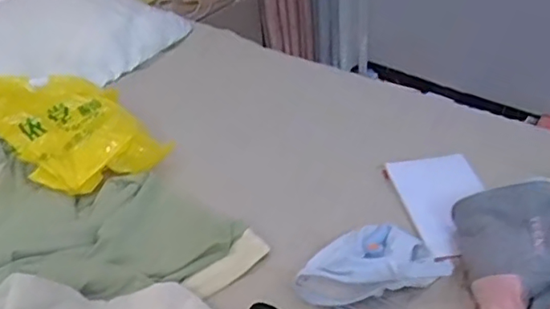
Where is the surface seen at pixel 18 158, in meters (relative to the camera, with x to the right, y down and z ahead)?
(-0.439, 0.007, 0.999)

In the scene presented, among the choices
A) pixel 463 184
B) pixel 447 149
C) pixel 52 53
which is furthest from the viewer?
pixel 447 149

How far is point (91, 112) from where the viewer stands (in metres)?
1.00

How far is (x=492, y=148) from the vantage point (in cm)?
130.2

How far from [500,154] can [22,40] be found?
1.10 metres

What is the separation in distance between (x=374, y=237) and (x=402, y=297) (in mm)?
90

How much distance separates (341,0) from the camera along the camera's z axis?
1922 mm

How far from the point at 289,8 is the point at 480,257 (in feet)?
4.63

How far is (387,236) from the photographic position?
765 millimetres

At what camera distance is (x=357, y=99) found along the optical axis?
1.33 meters

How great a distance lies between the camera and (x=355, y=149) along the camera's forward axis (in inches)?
58.72

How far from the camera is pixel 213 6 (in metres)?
2.00

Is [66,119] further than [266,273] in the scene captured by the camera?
Yes

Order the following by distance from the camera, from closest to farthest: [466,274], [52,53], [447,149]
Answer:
[466,274], [52,53], [447,149]

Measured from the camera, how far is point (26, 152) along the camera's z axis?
95.5 cm

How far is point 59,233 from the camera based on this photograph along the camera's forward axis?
777mm

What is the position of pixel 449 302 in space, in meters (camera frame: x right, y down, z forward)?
(0.237, 0.203, 0.733)

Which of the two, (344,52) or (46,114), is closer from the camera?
(46,114)

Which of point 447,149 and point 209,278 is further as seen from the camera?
point 447,149

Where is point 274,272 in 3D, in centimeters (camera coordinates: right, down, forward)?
(0.0, 16.8, 79.0)

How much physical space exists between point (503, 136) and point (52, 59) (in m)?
1.02

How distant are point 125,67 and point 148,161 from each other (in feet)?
1.28

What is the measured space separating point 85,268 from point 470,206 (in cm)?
53.1
